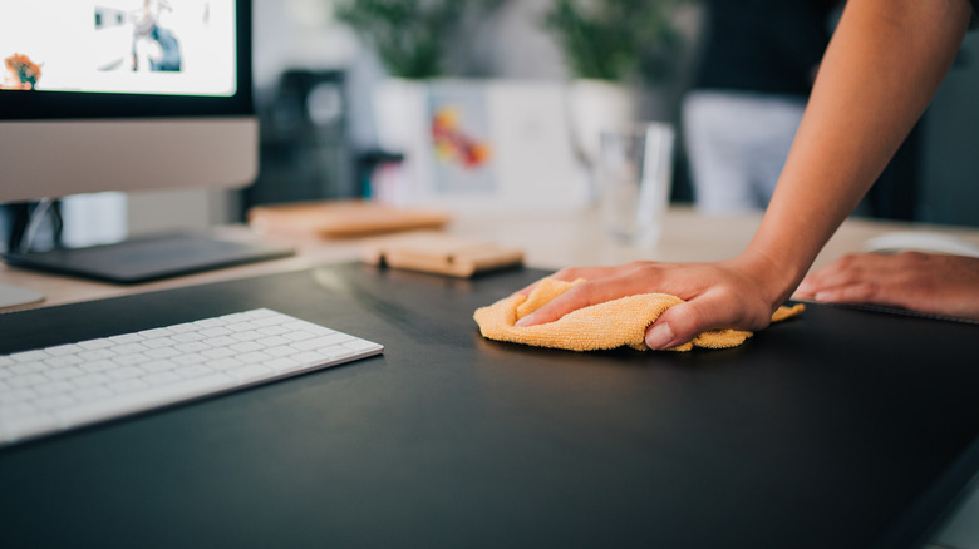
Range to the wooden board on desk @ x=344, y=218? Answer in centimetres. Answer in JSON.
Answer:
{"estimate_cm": 111.9}
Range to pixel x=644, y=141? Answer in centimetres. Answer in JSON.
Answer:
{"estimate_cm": 108.2}
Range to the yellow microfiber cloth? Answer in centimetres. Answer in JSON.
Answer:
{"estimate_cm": 63.5}
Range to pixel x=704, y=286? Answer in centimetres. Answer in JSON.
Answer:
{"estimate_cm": 67.5}
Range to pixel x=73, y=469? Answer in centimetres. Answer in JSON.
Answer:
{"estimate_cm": 46.7}
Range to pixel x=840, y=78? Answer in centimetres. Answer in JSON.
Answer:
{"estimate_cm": 75.4}
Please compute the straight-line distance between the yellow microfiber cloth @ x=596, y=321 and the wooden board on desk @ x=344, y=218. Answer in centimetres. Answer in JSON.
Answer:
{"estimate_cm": 54.2}
